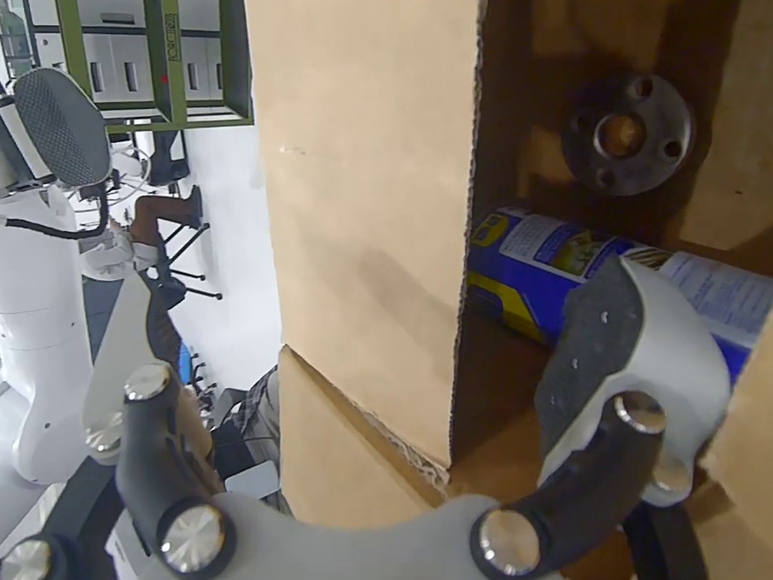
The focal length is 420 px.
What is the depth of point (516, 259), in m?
0.20
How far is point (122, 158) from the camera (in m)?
3.33
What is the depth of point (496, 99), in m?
0.24
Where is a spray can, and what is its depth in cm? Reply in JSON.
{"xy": [527, 261], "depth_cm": 19.6}
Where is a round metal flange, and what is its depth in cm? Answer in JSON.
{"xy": [632, 130], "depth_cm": 18.2}
